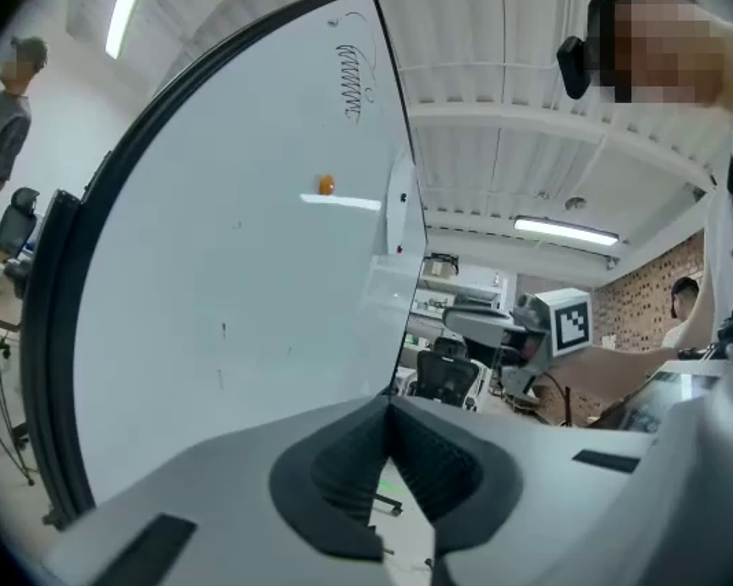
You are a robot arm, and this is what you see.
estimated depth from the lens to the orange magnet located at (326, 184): 31.7 centimetres
